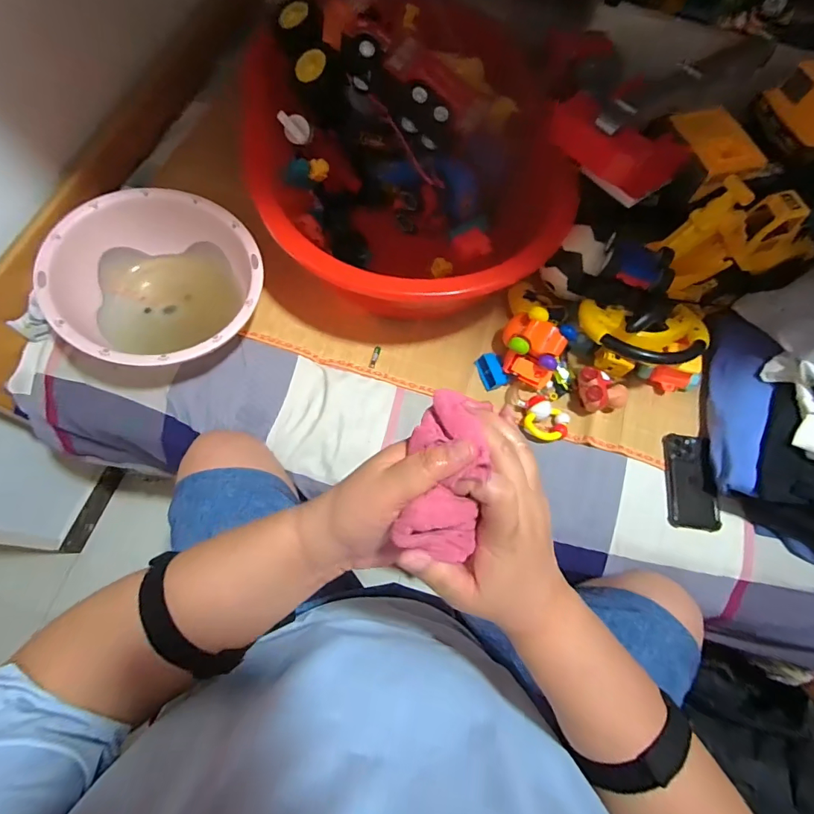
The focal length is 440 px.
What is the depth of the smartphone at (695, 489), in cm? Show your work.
Edges: (688, 436), (695, 530)
Physical size parallel to the image plane ≈ 14.6 cm
Size in pixels = √((695 − 688)² + (530 − 436)²) = 94 px
Distance = focal length × physical size ÷ size in pixels = 440 × 14.6 ÷ 94 = 68.3 cm
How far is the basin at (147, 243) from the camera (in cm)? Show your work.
Edges: (32, 277), (263, 277)
Physical size parallel to the image plane ≈ 37.2 cm
Size in pixels = 263 − 32 = 231 px
Distance = focal length × physical size ÷ size in pixels = 440 × 37.2 ÷ 231 = 70.9 cm
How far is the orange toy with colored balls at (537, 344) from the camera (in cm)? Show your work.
Edges: (546, 308), (508, 375)
Physical size parallel to the image plane ≈ 12.7 cm
Size in pixels = √((546 − 508)² + (375 − 308)²) = 77 px
Distance = focal length × physical size ÷ size in pixels = 440 × 12.7 ÷ 77 = 72.6 cm
